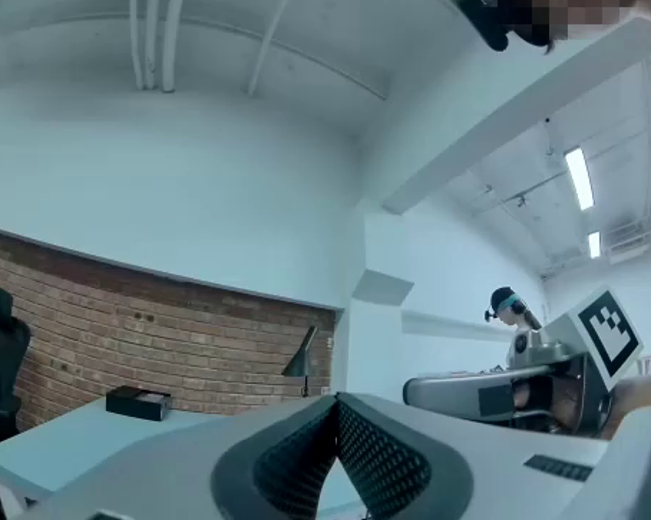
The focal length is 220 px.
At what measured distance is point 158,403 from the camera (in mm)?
626

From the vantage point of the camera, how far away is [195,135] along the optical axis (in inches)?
47.25

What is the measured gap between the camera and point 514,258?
3067 millimetres

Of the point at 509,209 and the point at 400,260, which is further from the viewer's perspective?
the point at 509,209

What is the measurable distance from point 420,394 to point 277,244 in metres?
1.144

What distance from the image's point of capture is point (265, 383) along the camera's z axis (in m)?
1.013

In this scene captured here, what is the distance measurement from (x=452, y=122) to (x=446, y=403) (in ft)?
4.328

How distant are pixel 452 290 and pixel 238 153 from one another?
2.054m

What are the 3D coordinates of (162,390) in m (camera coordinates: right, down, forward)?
(-0.796, 0.598, 0.779)

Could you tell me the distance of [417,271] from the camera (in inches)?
65.54

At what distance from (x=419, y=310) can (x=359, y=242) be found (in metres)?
0.725

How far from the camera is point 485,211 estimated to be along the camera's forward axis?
8.216 feet

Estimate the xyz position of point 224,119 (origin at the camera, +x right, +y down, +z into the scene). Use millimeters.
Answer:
(-712, -1007, 1343)

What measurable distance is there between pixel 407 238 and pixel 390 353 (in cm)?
76.6

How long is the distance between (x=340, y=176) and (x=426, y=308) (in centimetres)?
122.6

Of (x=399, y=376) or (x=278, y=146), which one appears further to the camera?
(x=278, y=146)

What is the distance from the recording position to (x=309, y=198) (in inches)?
56.00

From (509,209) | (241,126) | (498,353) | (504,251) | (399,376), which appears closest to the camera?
(399,376)

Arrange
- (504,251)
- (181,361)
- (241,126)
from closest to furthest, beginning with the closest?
(181,361), (241,126), (504,251)

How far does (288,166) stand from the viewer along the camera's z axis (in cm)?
144.3

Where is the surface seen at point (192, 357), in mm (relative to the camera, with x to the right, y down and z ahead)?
(-668, 467, 908)

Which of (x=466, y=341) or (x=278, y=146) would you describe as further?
(x=466, y=341)

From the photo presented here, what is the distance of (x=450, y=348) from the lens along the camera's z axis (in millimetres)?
1759
